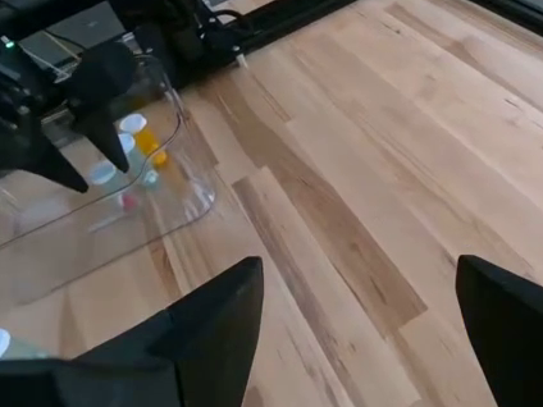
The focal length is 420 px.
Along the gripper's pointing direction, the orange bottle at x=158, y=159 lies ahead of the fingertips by 37.7 centimeters.
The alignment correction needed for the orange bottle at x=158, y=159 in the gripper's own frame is 21.0 centimeters left and 7.0 centimeters down.
